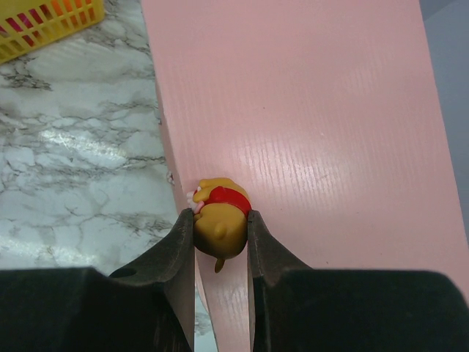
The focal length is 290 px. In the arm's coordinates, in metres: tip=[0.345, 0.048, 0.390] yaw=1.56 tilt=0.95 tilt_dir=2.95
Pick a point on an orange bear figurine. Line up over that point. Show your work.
Orange bear figurine: pixel (220, 205)
Going straight down, the gripper lands at: (224, 215)
Gap right in the image ~ -0.006 m
Gap up in the image ~ 0.006 m
Image right, in the arm's axes = (cos(yaw), sin(yaw)) = (cos(1.56), sin(1.56)) = (0.011, 1.000)
Image up, in the arm's axes = (-sin(yaw), cos(yaw)) = (-1.000, 0.011)
Move = gap right * image right + gap up * image up = -0.006 * (0.011, 1.000) + 0.006 * (-1.000, 0.011) = (-0.006, -0.006) m
Target = tip + move = (0.345, 0.048) + (-0.006, -0.006) = (0.339, 0.042) m
Length of the move = sqrt((-0.006)**2 + (-0.006)**2) = 0.008 m
Lined up to begin with (within 0.02 m)? 0.008 < 0.02, so yes
